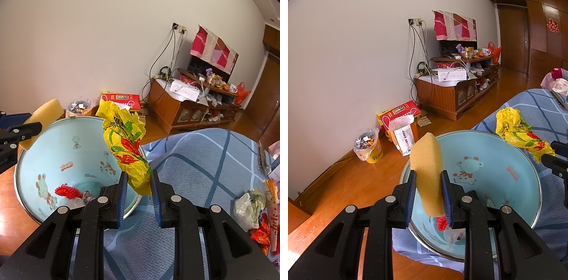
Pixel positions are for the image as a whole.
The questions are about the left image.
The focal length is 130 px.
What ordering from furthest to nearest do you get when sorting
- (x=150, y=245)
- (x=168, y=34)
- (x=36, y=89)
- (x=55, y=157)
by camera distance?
(x=168, y=34)
(x=36, y=89)
(x=55, y=157)
(x=150, y=245)

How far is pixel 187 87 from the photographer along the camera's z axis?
3.192ft

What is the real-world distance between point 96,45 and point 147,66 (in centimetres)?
55.8

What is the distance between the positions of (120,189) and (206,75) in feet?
5.36

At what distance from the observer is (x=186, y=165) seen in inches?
8.11

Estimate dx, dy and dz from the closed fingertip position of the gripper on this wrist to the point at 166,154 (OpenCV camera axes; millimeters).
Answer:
(55, -9, 140)

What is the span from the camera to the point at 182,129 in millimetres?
1332

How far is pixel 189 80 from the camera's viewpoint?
124.5cm

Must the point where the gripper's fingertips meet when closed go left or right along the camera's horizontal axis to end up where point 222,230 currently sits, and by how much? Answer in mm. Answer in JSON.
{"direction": "right", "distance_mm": 44}

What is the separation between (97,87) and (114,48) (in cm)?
41.0

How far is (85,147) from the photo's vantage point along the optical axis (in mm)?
303

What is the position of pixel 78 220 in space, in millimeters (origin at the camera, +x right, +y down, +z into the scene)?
(-36, 47, 61)

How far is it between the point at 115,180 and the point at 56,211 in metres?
0.29

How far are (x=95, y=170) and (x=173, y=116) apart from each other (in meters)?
0.96

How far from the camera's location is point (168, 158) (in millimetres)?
225

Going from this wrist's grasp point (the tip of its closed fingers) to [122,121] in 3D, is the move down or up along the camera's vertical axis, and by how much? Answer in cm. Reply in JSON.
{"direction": "up", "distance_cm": 5.8}

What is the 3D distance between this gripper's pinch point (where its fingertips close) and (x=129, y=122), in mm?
59

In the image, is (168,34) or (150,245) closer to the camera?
(150,245)

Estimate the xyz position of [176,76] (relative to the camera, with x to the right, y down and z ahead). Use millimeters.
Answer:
(423, -740, 1377)

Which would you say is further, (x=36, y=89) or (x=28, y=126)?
(x=36, y=89)

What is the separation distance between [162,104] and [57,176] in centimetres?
114.5

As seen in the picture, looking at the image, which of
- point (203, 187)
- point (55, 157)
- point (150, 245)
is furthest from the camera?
point (55, 157)

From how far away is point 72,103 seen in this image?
3.413 ft

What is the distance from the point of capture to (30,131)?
4.59 inches

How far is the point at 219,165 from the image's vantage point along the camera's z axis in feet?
0.74

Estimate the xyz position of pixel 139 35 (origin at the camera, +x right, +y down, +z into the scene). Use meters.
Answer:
(0.005, -0.953, 0.936)

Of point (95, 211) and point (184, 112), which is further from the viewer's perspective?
point (184, 112)
